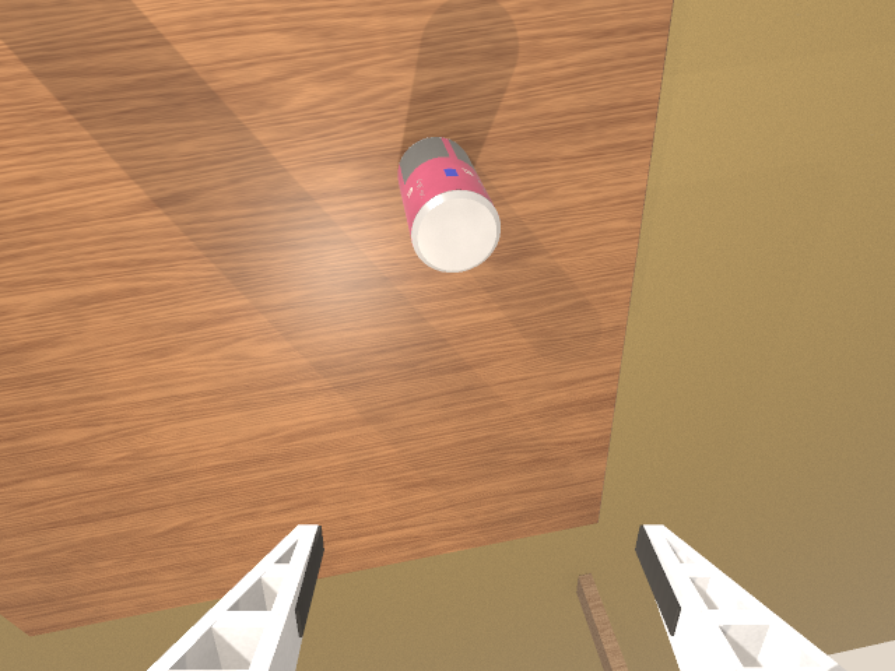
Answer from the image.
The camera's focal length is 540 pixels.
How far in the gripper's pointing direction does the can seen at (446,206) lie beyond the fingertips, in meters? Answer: 0.281 meters
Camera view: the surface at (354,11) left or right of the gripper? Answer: Left
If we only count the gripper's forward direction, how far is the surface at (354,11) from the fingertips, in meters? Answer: 0.368 meters
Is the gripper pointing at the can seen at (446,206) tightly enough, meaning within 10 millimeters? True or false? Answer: False
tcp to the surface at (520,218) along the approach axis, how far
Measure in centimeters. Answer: 42.9 centimeters
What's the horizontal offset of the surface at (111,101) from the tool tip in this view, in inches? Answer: 10.2 inches left
